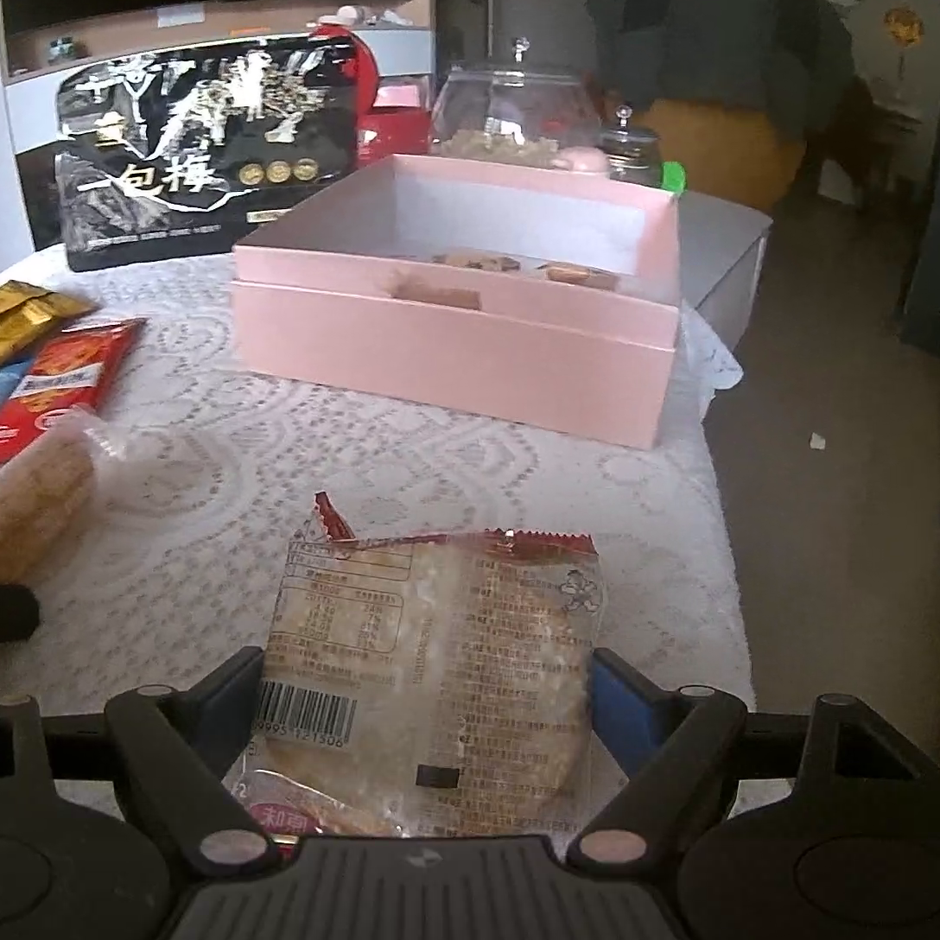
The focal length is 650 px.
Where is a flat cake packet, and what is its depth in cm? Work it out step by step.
Pixel: (435, 663)
Endpoints: (265, 654), (589, 701)
Apparent size = √((589 − 265)² + (701 − 654)²) = 327 px
Actual size ≈ 6.7 cm
Distance = focal length × actual size ÷ apparent size = 650 × 6.7 ÷ 327 = 13.3 cm
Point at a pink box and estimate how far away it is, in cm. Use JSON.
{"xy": [460, 352], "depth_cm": 26.3}
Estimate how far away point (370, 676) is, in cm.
12.7
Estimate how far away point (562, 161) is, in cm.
61.6
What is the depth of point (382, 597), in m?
0.137
